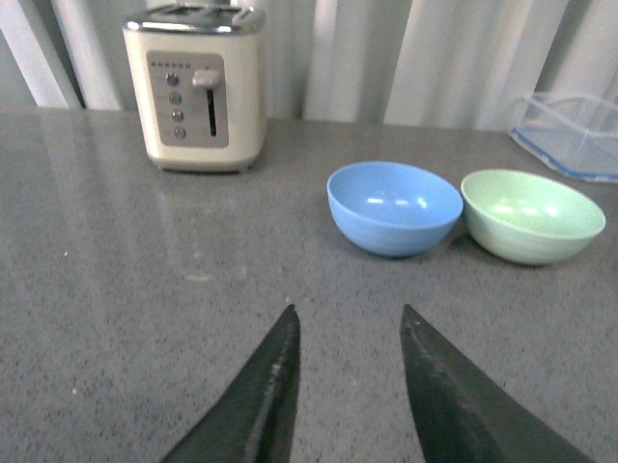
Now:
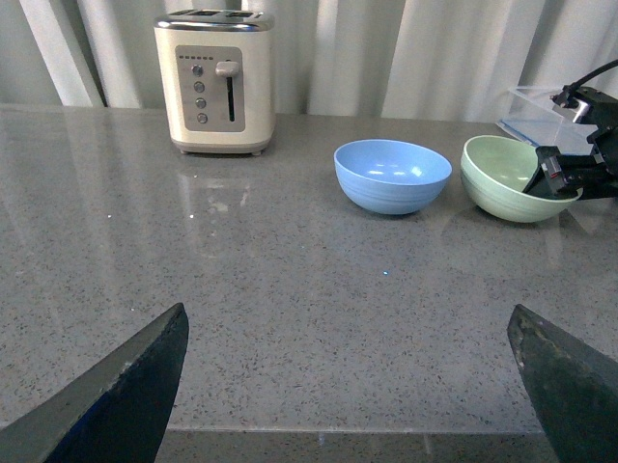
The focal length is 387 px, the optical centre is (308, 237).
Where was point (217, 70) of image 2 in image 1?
[194, 81]
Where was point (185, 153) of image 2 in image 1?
[163, 170]
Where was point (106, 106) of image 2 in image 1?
[84, 107]
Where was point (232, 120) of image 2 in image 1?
[213, 135]
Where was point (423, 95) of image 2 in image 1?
[430, 99]
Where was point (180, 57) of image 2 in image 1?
[152, 64]
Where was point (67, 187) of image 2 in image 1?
[23, 213]
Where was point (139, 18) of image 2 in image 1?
[117, 11]
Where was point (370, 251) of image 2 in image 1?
[365, 305]
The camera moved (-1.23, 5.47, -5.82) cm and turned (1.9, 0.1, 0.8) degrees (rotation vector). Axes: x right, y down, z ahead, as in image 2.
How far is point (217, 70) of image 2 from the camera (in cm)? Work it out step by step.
In image 1: (194, 81)
Lens distortion: small
Corrected for the turn = (194, 81) rotated by (-1.9, -0.1, -0.8) degrees = (193, 97)
Parallax in y = 97 − 70 = 27 px
Pixels from centre = 97 − 237 = -140 px
Depth = (focal length × move down − pixels from centre × move ahead) ÷ parallax = (387 × 5.47 − (-140) × (-5.82)) ÷ 27 = (2116.89 − 814.8) ÷ 27 = 1302.09 ÷ 27 = 48.2 cm
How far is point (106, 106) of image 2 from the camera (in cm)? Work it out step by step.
In image 1: (84, 107)
Lens distortion: small
Corrected for the turn = (84, 107) rotated by (-1.9, -0.1, -0.8) degrees = (84, 124)
Parallax in x = 84 − 106 = -22 px
Pixels from centre = 84 − 308 = -224 px
Depth = (focal length × move right − pixels from centre × move ahead) ÷ parallax = (387 × (-1.23) − (-224) × (-5.82)) ÷ (-22) = (-476.01 − 1303.68) ÷ (-22) = -1779.69 ÷ (-22) = 80.9 cm
